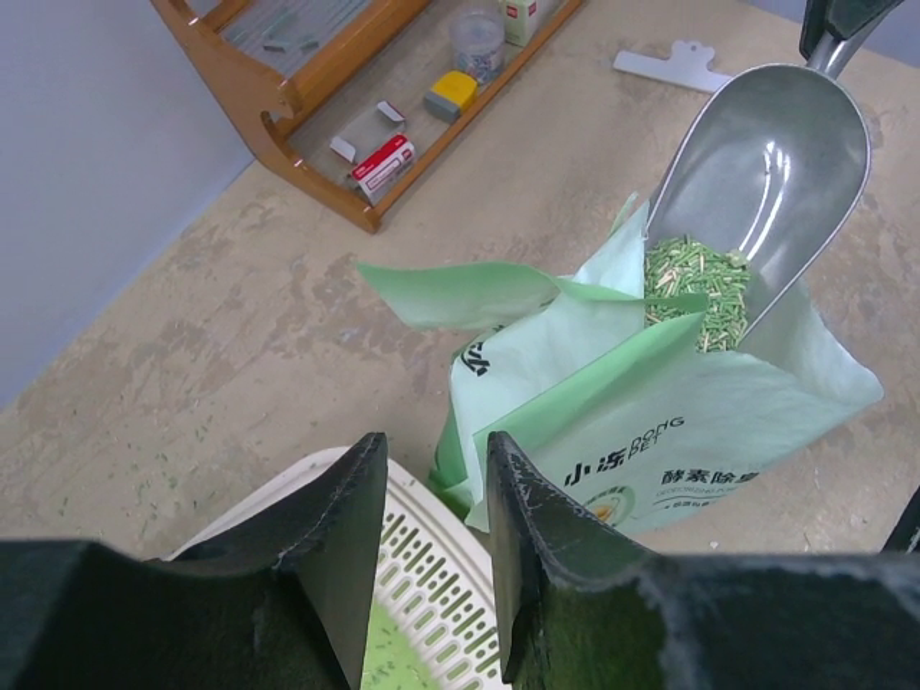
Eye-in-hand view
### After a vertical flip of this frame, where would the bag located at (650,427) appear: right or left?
right

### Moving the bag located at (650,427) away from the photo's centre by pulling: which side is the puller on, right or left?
right

